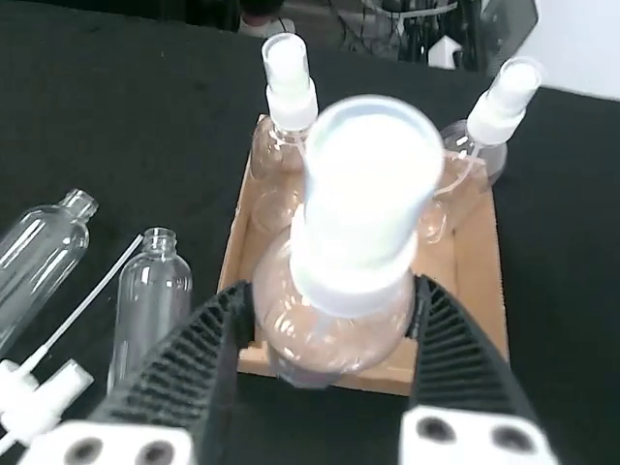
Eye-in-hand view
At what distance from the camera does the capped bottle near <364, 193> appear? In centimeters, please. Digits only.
7.0

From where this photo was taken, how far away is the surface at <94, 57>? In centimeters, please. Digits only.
37.8

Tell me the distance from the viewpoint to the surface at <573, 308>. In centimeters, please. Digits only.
29.9

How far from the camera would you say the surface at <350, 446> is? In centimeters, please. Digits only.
25.0

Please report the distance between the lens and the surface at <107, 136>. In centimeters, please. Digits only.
34.6

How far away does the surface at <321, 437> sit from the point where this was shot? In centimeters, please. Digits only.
25.0

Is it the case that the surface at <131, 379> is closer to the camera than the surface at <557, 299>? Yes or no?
Yes

